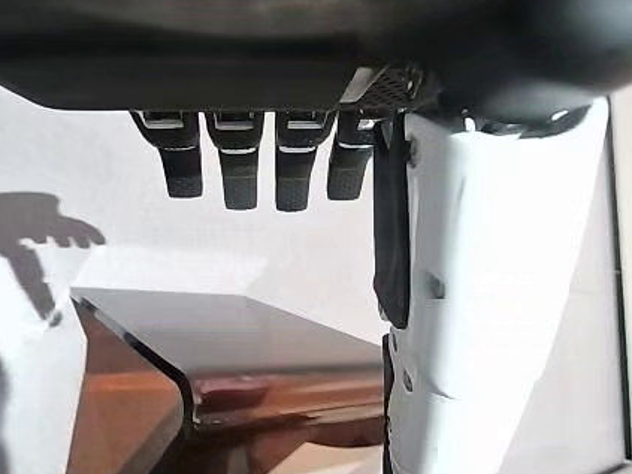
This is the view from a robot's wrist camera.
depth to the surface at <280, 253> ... 79.0cm.
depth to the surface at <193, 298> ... 62.7cm.
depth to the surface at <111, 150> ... 62.5cm.
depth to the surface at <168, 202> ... 67.3cm.
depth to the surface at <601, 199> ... 146.3cm.
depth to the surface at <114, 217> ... 62.4cm.
